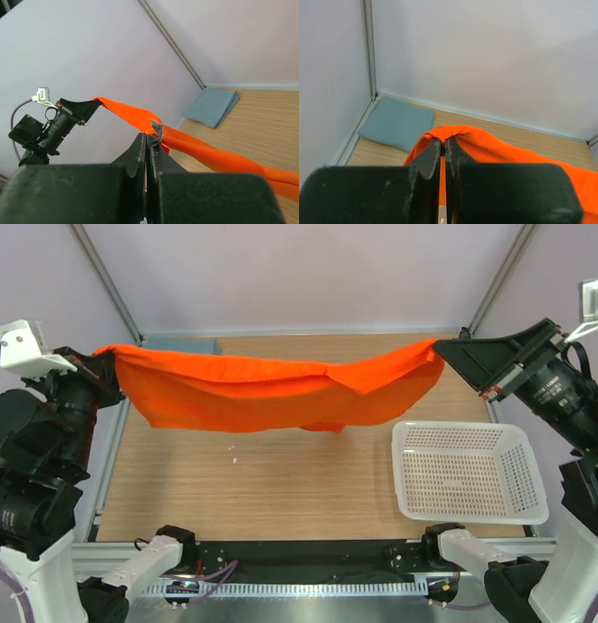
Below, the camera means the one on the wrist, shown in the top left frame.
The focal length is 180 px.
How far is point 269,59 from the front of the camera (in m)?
0.76

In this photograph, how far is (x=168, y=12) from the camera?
90.2 centimetres

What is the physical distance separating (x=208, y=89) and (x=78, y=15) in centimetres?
79.3

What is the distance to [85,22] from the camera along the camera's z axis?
2.712 feet

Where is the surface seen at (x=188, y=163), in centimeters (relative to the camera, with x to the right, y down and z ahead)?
(18.1, 24.6, 87.4)

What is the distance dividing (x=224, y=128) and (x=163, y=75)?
0.45 metres

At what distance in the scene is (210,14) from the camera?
30.16 inches

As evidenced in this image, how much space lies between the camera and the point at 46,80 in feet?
2.58

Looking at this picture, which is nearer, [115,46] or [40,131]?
[40,131]

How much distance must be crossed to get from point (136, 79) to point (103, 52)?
0.694 feet

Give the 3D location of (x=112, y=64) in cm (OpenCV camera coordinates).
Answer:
(-18.7, -23.6, 91.3)

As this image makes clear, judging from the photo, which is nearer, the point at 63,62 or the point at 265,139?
the point at 265,139

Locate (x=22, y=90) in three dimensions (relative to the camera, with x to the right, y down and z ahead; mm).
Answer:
(-529, -89, 751)

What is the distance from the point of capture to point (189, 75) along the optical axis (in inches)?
45.78

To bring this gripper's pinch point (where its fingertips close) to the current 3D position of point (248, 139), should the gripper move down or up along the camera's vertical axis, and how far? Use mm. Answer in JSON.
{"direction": "down", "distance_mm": 96}

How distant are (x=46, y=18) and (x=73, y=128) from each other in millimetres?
487

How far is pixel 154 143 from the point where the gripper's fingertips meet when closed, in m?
0.04

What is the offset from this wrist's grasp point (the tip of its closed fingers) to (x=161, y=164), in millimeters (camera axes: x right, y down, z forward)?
(7, 5, -70)

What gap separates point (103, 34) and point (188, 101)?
25.37 inches

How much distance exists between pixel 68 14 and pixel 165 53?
0.52m

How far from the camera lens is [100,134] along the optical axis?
3.046ft

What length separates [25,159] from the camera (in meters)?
0.47

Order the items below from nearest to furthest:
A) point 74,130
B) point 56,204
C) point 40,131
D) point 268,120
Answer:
point 56,204, point 40,131, point 268,120, point 74,130

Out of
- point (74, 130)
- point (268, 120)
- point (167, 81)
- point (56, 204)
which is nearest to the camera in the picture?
point (56, 204)

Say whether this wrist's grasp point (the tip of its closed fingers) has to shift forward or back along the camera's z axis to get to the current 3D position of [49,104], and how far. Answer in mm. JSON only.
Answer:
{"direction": "forward", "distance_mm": 355}

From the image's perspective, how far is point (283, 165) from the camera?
611mm

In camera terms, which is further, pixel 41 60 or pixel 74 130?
pixel 74 130
